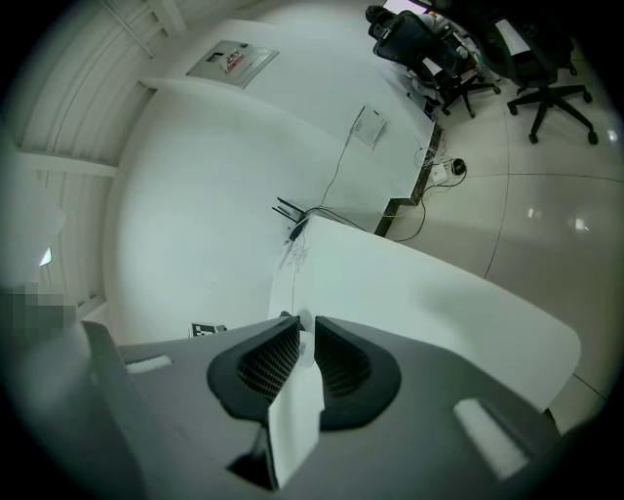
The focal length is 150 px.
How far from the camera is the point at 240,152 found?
0.90 meters

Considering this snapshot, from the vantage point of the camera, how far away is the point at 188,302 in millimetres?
1128

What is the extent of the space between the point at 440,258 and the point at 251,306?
1509mm

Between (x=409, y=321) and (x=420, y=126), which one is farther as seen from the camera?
(x=420, y=126)

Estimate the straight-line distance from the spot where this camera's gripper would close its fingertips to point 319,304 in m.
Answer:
0.24

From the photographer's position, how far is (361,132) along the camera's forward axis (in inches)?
32.47

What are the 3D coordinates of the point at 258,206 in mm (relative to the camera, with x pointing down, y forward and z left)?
(-291, 1024, 374)

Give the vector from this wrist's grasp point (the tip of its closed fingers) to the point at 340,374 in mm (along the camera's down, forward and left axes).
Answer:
(24, -35, -25)

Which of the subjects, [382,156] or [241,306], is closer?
[382,156]

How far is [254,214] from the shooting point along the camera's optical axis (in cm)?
103.7

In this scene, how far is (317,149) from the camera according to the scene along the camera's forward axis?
869 mm

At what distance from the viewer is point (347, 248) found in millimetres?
318

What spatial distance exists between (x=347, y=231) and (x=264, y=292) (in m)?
1.09

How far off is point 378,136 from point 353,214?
1.981 ft

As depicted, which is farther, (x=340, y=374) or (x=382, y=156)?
(x=382, y=156)

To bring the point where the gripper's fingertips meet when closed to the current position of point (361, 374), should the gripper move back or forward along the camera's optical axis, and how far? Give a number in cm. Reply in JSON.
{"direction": "back", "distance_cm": 5.1}

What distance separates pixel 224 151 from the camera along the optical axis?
884 mm

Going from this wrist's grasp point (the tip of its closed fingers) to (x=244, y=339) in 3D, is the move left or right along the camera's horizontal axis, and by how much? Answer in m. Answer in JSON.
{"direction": "left", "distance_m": 0.028}

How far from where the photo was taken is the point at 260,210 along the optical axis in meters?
1.03

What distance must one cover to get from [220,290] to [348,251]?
1.27 m

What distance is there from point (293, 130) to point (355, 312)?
108.4 cm

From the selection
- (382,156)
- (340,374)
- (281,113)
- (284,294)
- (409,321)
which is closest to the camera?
(340,374)

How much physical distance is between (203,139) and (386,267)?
1400 millimetres

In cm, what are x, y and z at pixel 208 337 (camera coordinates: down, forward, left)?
(4.8, 6.2, 5.4)

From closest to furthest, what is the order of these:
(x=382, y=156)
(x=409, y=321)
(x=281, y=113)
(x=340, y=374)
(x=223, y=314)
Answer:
(x=340, y=374), (x=409, y=321), (x=281, y=113), (x=382, y=156), (x=223, y=314)

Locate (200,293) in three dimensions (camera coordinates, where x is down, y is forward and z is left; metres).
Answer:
(0.428, 1.131, 0.999)

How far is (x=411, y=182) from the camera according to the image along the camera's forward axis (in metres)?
1.00
